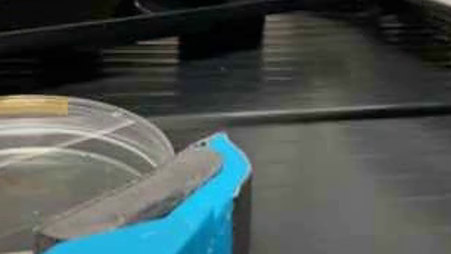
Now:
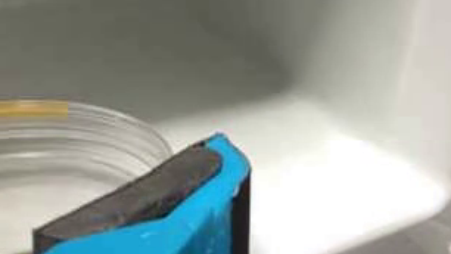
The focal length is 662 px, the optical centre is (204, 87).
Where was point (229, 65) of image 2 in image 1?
out of view
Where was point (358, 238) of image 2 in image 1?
out of view
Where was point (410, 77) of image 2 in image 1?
out of view
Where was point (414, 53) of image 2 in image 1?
out of view
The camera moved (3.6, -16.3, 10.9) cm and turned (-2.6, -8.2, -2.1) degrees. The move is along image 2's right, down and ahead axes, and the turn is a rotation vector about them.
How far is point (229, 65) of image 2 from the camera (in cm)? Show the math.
Same point in image 1: out of view, so can't triangulate
Depth by eye ~ 37.7 cm
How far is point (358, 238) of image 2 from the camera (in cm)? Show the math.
Same point in image 1: out of view, so can't triangulate
Depth by eye ~ 24.2 cm
